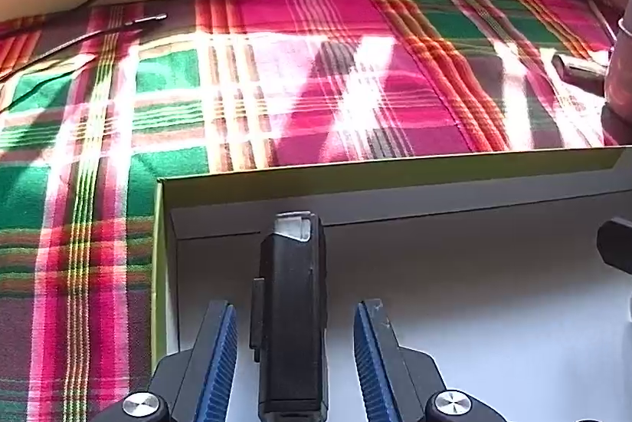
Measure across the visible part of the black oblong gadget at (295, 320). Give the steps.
Actual size ~ 2.2 cm
Opposite edges: (252, 320), (326, 320)
Apparent size = 326 - 252 = 74 px
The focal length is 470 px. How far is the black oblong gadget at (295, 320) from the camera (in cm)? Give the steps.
Distance = focal length * actual size / apparent size = 470 * 2.2 / 74 = 14.0 cm
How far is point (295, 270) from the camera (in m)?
0.143
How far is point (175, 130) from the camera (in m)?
0.217
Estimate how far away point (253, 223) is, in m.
0.176
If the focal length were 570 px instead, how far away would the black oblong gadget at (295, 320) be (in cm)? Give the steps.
Distance = focal length * actual size / apparent size = 570 * 2.2 / 74 = 16.9 cm
